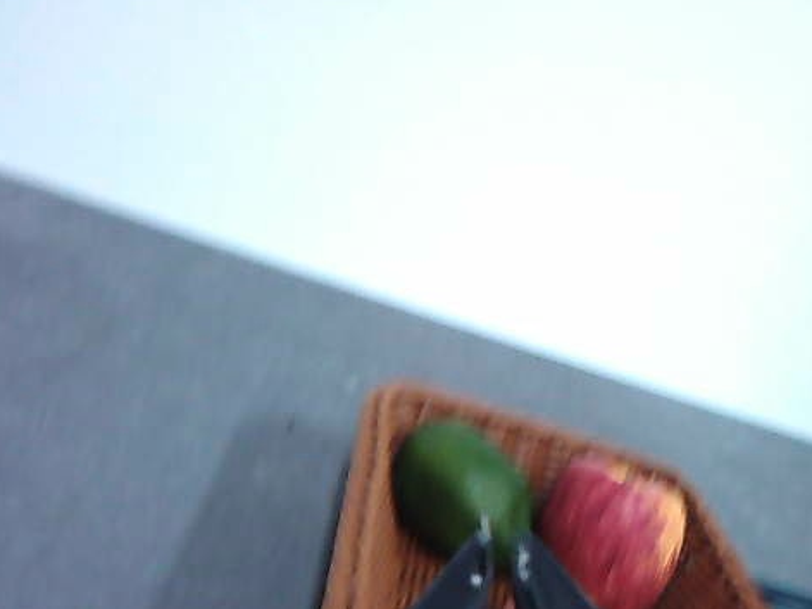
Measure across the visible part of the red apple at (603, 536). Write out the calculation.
Physical size ≈ 6.8 cm
Edges: (543, 508), (673, 568)
Size in the image = sqrt((673 - 543)^2 + (568 - 508)^2) = 143 px
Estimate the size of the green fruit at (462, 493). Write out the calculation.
Physical size ≈ 7.4 cm
Edges: (397, 457), (526, 530)
Size in the image = sqrt((526 - 397)^2 + (530 - 457)^2) = 148 px
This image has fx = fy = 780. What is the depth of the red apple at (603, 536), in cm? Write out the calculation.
Distance = focal length * physical size / size in the image = 780 * 6.8 / 143 = 37.1 cm
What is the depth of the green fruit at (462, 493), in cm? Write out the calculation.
Distance = focal length * physical size / size in the image = 780 * 7.4 / 148 = 39.0 cm
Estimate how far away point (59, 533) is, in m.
0.331
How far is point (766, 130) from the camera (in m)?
0.715
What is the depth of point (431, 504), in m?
0.377
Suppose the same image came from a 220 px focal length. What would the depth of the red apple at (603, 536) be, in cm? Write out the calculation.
Distance = focal length * physical size / size in the image = 220 * 6.8 / 143 = 10.5 cm
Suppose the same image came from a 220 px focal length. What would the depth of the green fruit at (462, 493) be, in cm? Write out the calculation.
Distance = focal length * physical size / size in the image = 220 * 7.4 / 148 = 11.0 cm
